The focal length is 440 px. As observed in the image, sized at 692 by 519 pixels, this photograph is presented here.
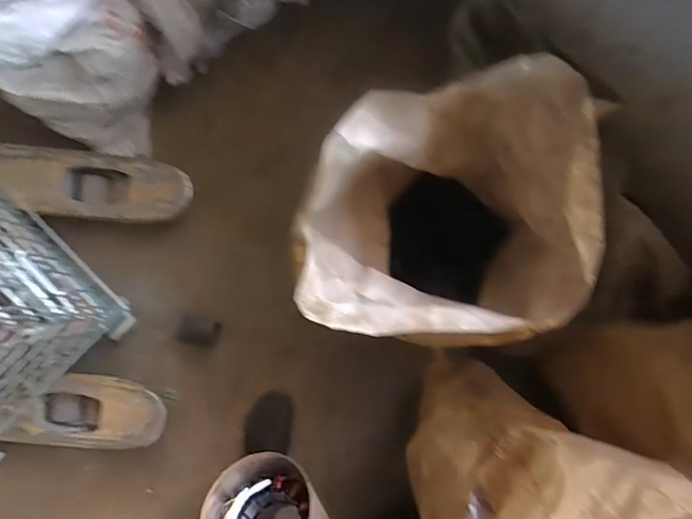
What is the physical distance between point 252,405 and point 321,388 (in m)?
0.17

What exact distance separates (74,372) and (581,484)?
102.4cm

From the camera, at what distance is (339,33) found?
1189 mm

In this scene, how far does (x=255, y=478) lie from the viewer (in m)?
0.41

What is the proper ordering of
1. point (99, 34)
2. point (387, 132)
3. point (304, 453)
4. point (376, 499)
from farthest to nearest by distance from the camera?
1. point (304, 453)
2. point (376, 499)
3. point (99, 34)
4. point (387, 132)

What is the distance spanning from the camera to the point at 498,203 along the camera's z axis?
908 millimetres

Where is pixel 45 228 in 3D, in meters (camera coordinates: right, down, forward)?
(-0.699, -0.072, 1.032)

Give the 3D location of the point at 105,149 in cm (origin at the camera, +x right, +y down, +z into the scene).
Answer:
(-59.6, -27.3, 110.0)

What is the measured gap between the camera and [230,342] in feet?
3.83

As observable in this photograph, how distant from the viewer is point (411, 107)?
58.6 cm

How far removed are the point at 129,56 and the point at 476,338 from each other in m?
0.86

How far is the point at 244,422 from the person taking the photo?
1.13 meters

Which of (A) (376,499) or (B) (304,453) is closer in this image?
(A) (376,499)

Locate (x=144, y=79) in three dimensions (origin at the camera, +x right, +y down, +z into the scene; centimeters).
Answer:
(-44.9, -40.1, 98.7)

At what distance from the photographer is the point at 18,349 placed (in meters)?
0.77

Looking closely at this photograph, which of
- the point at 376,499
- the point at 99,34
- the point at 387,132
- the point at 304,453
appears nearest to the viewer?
the point at 387,132

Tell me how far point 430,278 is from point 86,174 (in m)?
0.87

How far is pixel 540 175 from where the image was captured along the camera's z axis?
2.025 feet

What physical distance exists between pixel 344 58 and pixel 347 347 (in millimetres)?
771

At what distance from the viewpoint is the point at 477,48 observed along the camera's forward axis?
0.80 meters

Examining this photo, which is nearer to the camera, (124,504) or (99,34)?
(99,34)

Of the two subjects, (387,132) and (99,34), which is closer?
(387,132)

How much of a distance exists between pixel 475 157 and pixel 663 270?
0.40m
